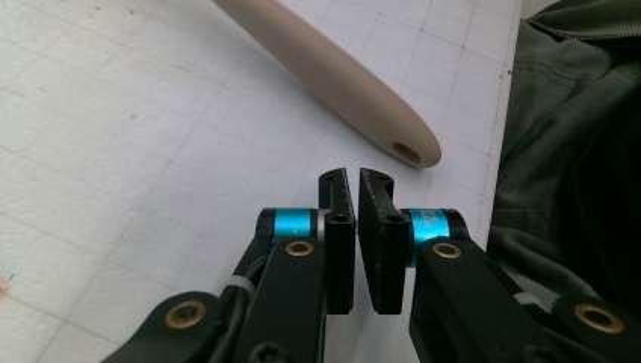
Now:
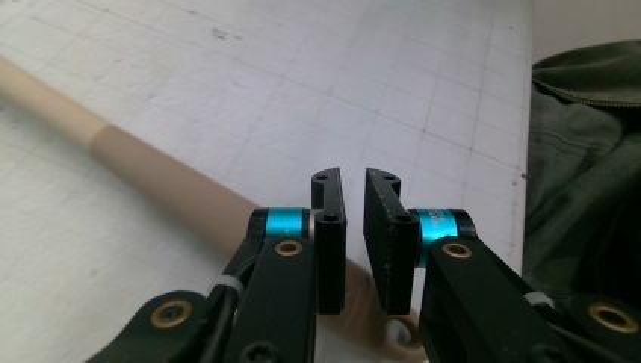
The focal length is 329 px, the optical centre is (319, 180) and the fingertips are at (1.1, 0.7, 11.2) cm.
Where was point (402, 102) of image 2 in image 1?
[403, 6]
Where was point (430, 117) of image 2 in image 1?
[427, 19]
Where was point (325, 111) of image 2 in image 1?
[332, 9]
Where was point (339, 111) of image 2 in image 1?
[345, 9]
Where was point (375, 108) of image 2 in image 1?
[378, 9]
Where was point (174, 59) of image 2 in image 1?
out of view
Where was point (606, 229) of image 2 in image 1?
[587, 144]
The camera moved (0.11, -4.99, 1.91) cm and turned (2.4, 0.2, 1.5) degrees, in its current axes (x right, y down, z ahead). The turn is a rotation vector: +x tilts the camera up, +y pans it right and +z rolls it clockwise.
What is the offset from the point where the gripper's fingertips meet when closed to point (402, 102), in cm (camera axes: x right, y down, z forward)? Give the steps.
Same point in image 1: (403, 6)
Lens distortion: small
Corrected for the turn = (403, 6) rotated by (-2.4, -0.2, -1.5) degrees = (396, 21)
Disparity in y = 21 - 102 = -81 px
Pixels from centre = 21 - 180 = -159 px
Depth = (focal length * move down - pixels from centre * move ahead) / disparity = (329 * (-4.99) - (-159) * 1.91) / (-81) = (-1641.71 - (-303.69)) / (-81) = -1338.02 / (-81) = 16.5 cm
Right of the camera = (x - centre x) * depth / focal length = (402 - 319) * 16.5 / 329 = 4.2 cm
Down from the camera = (y - centre y) * depth / focal length = (102 - 180) * 16.5 / 329 = -3.9 cm
From the fingertips = (right, down, depth) - fingertips = (4.2, -3.9, 16.5) - (1.1, 0.7, 11.2) = (3.1, -4.6, 5.3) cm
If I closed now, would that point be between the fingertips? no
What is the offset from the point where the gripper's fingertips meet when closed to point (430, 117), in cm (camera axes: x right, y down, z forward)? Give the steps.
Same point in image 1: (427, 19)
Lens distortion: small
Corrected for the turn = (427, 19) rotated by (-2.4, -0.2, -1.5) degrees = (420, 33)
Disparity in y = 33 - 117 = -84 px
Pixels from centre = 33 - 180 = -147 px
Depth = (focal length * move down - pixels from centre * move ahead) / disparity = (329 * (-4.99) - (-147) * 1.91) / (-84) = (-1641.71 - (-280.77)) / (-84) = -1360.94 / (-84) = 16.2 cm
Right of the camera = (x - centre x) * depth / focal length = (430 - 319) * 16.2 / 329 = 5.5 cm
Down from the camera = (y - centre y) * depth / focal length = (117 - 180) * 16.2 / 329 = -3.1 cm
From the fingertips = (right, down, depth) - fingertips = (5.5, -3.1, 16.2) - (1.1, 0.7, 11.2) = (4.4, -3.8, 5.0) cm
If I closed now, would that point be between the fingertips? no
